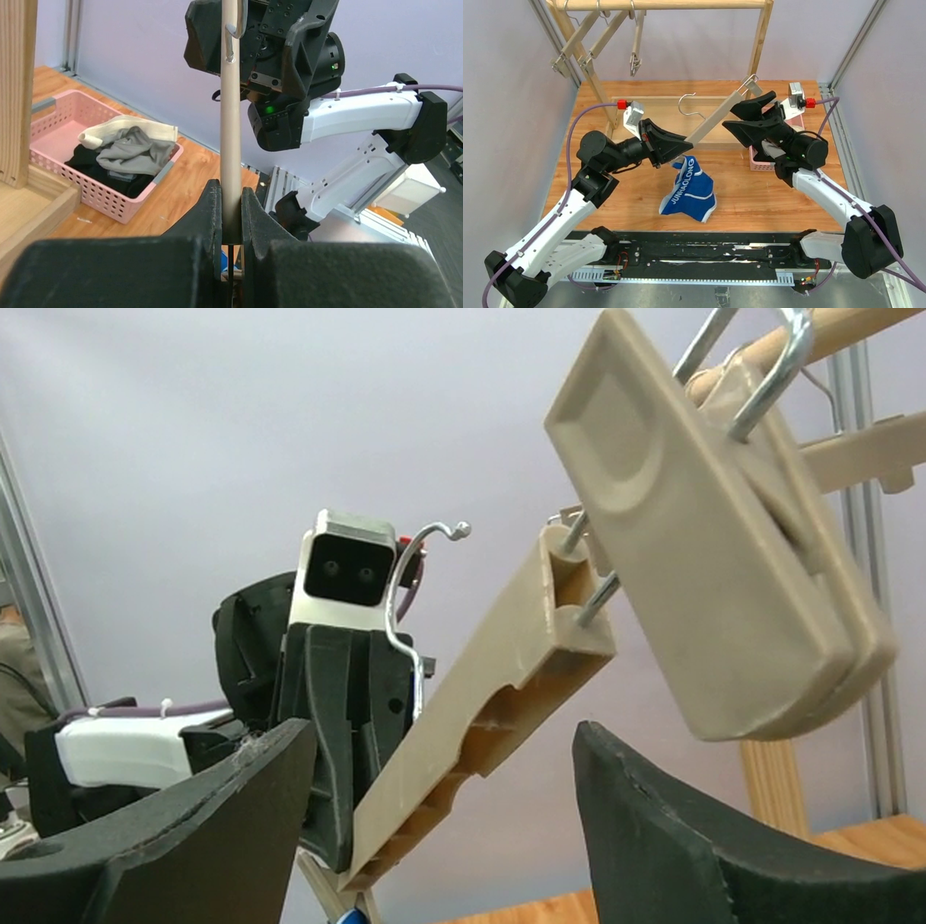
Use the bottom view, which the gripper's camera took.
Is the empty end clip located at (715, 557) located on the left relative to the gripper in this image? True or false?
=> False.
